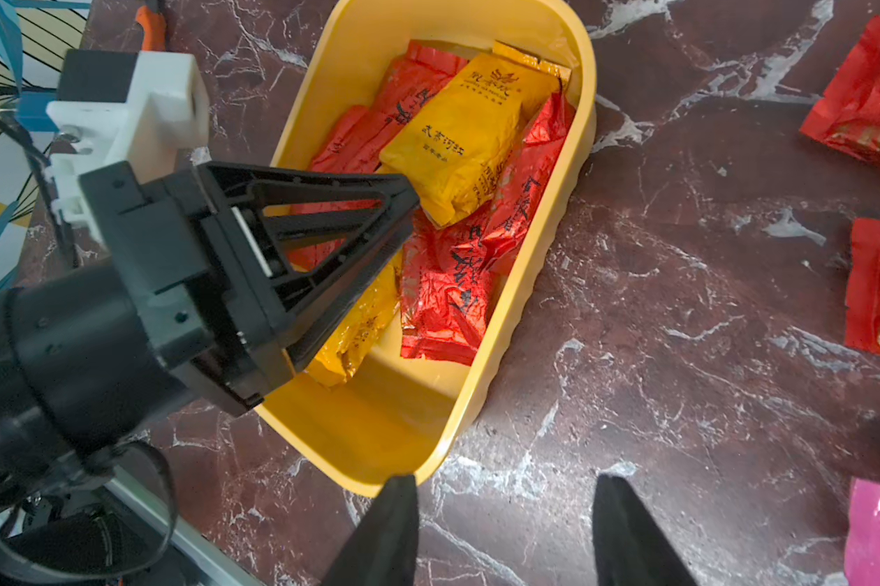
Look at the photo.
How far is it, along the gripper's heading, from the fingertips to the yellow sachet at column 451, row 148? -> Looks like 168 millimetres.
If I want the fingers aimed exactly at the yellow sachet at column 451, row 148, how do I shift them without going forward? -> Slide 28 millimetres to the left and 16 millimetres up.
